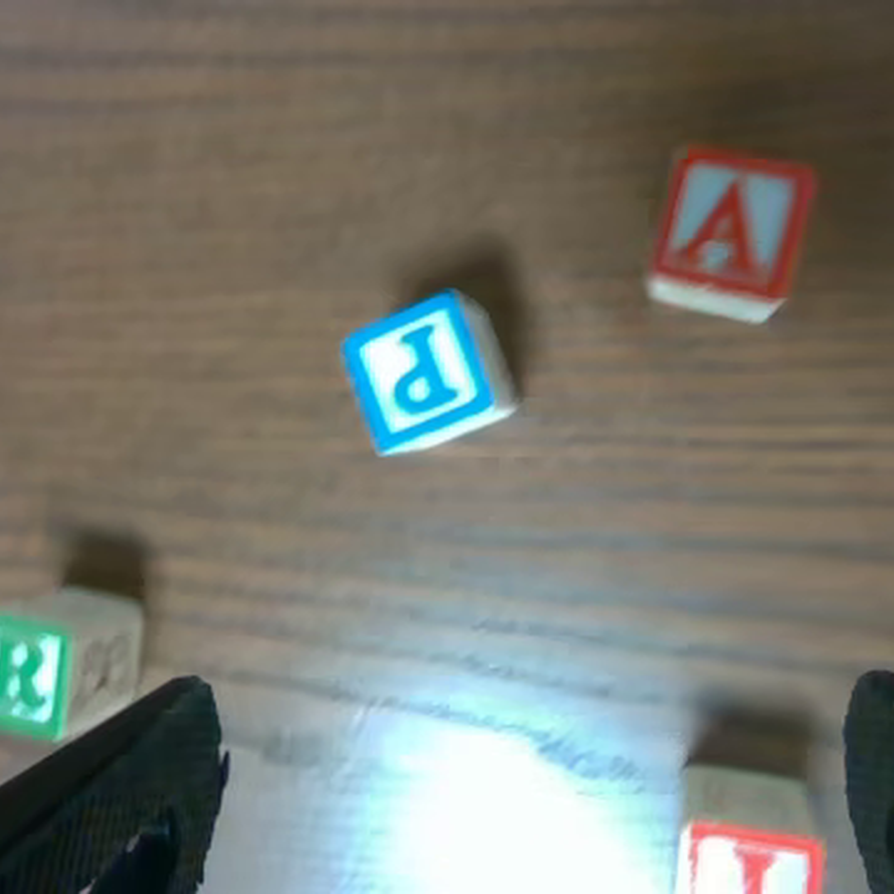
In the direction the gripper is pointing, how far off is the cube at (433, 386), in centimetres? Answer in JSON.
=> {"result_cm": 10.4}
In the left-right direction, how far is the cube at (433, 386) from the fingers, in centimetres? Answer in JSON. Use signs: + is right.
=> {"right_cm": -2.1}
